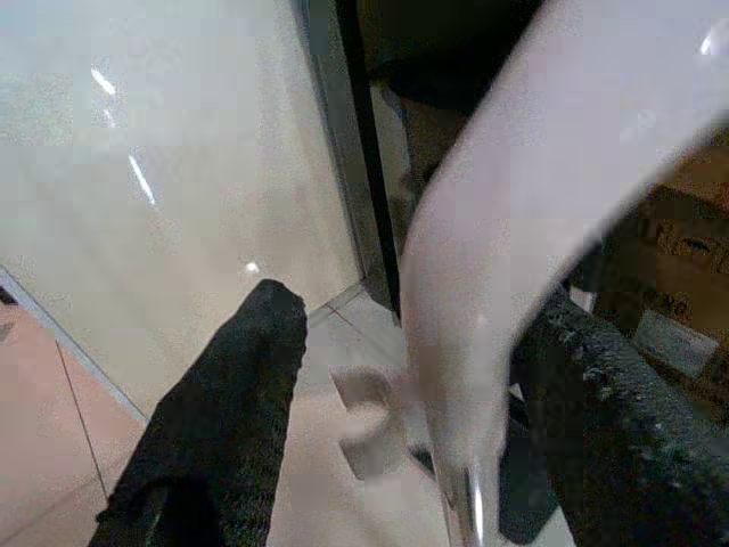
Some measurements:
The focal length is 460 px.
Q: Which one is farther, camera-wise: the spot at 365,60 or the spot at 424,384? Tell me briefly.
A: The spot at 365,60, I'd say.
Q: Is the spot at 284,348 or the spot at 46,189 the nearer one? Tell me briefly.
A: The spot at 284,348, I think.
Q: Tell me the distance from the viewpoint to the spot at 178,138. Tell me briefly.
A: Maybe 678 mm.
